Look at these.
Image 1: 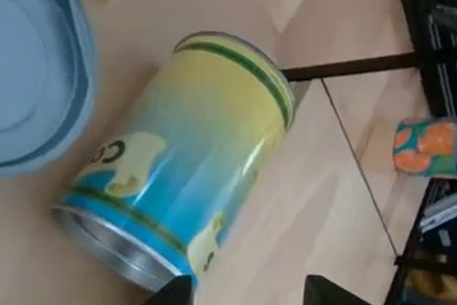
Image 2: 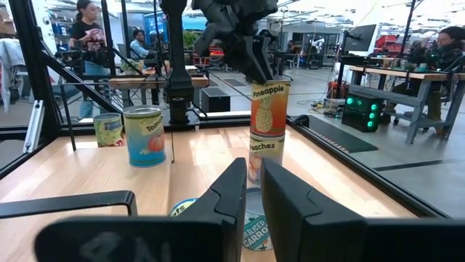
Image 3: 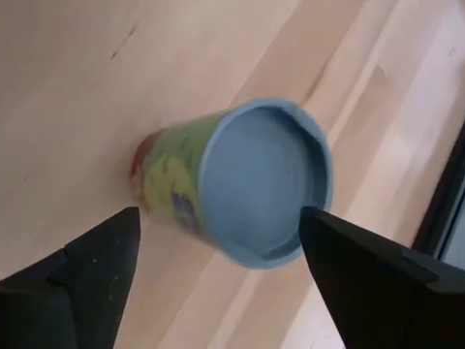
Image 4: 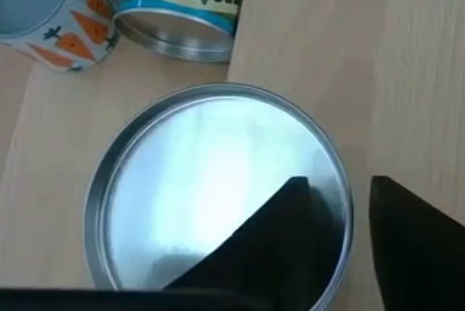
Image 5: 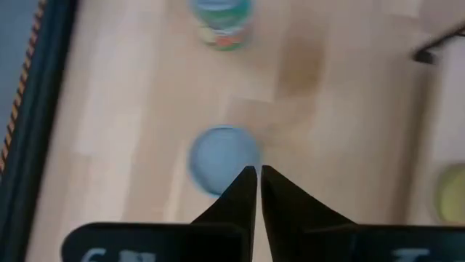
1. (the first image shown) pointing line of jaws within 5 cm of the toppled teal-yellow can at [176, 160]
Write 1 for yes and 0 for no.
1
